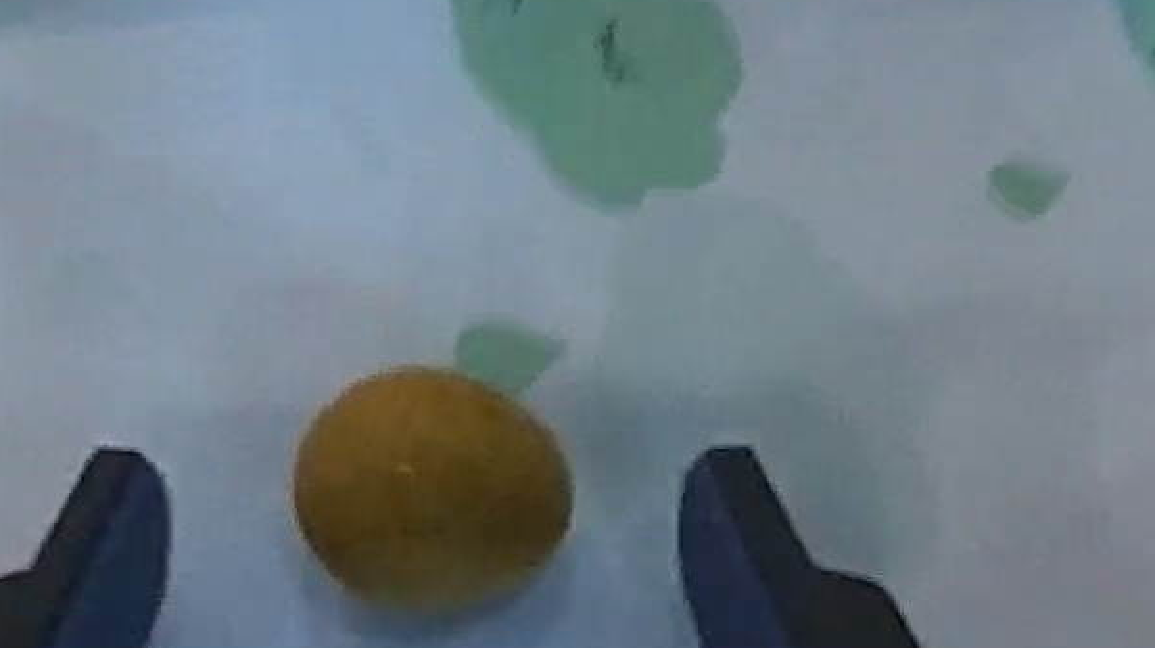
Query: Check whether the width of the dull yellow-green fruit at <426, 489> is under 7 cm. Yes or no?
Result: Yes.
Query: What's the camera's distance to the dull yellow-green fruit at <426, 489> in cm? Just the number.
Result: 11.4
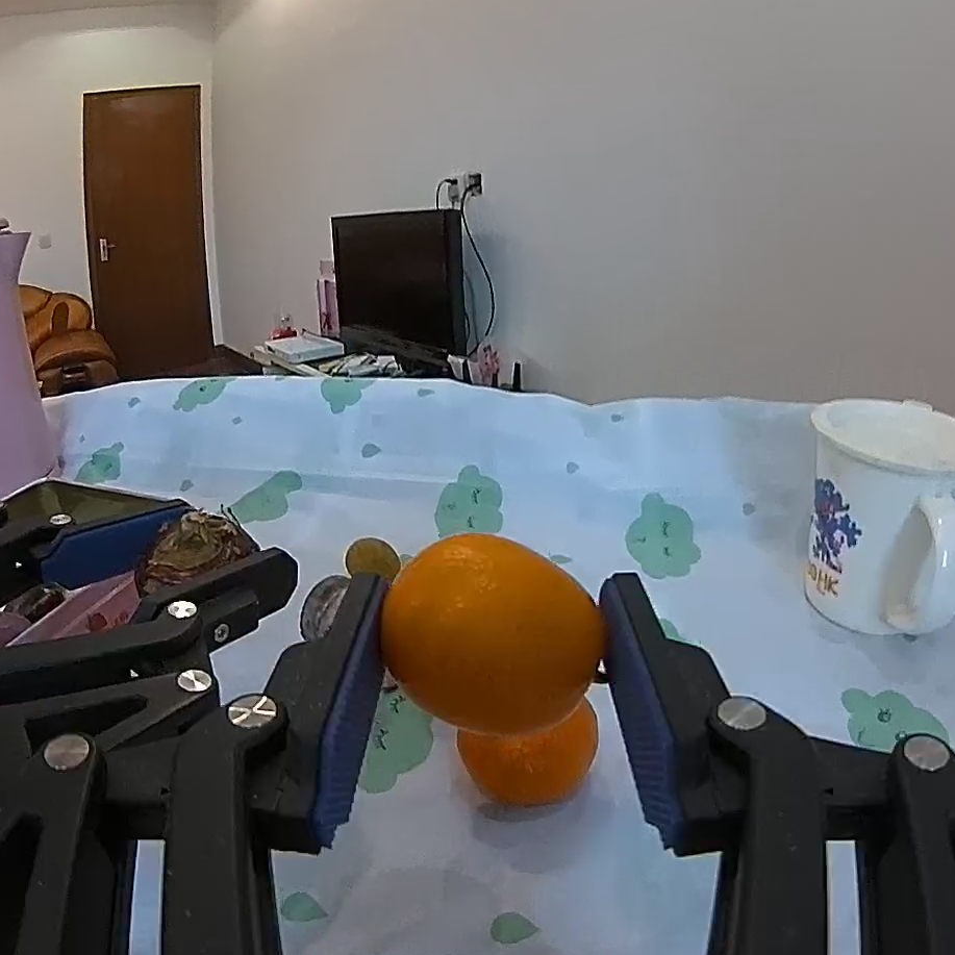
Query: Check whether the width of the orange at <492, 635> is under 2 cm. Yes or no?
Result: No.
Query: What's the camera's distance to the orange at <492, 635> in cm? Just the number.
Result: 9.8
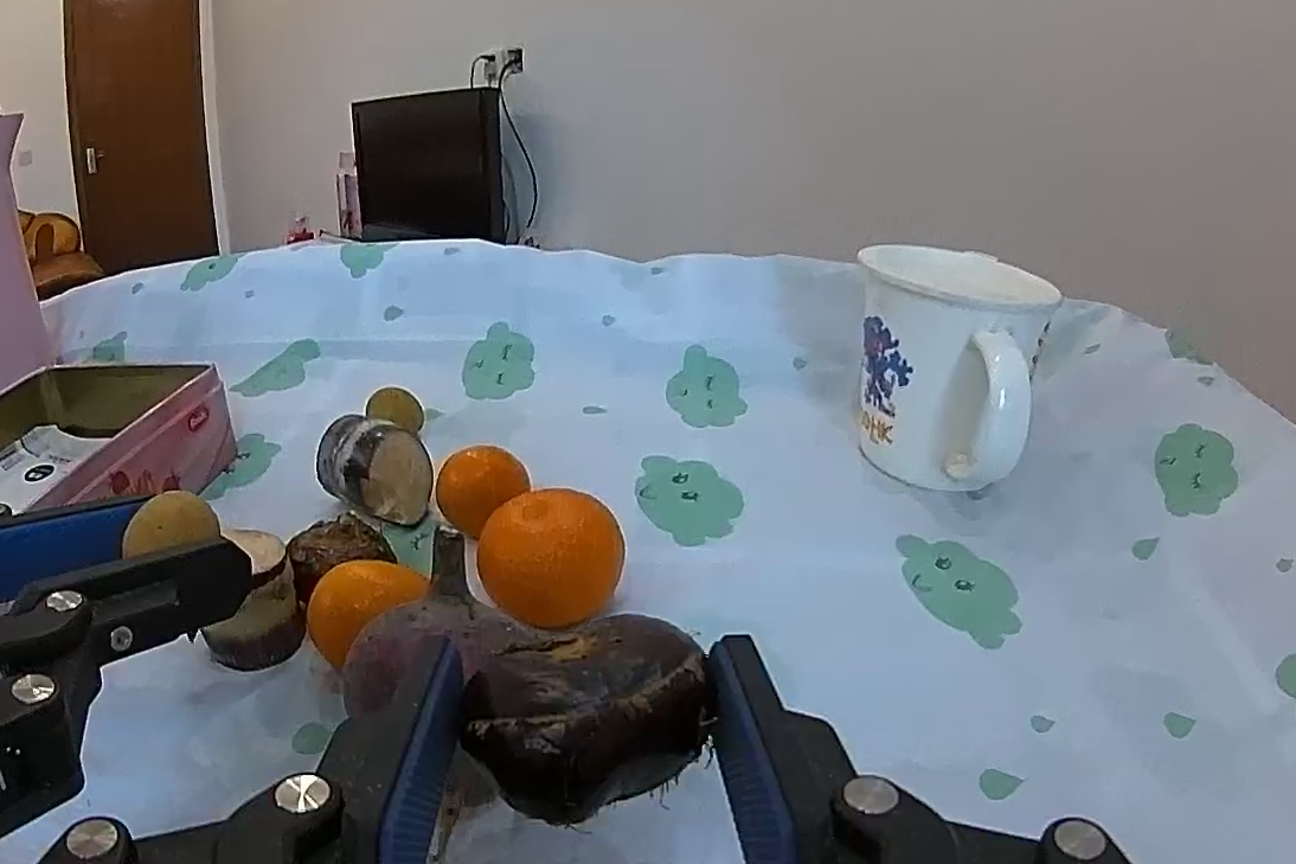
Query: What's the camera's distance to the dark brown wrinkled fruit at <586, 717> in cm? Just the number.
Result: 9.9
